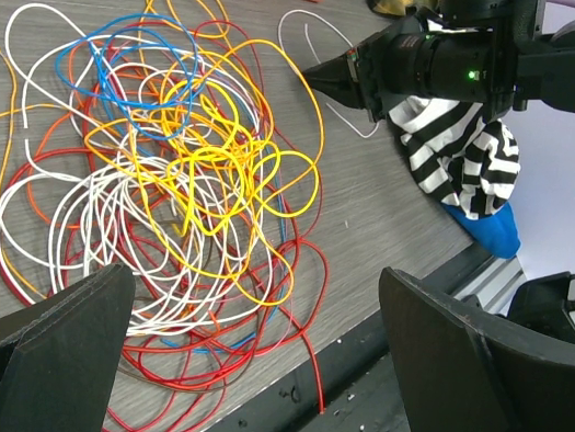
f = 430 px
Q: Please tell me the depth of the point at (13, 263) as seen from the camera.
A: 23.9cm
Q: I'd like to know which is nearer the camera: the point at (360, 131) or the point at (20, 79).
A: the point at (20, 79)
Q: What's the depth of the point at (7, 9) in this frame?
A: 28.7cm
Q: For the point at (334, 88) and the point at (24, 246), how much farther from the camera is the first?
A: 20.7cm
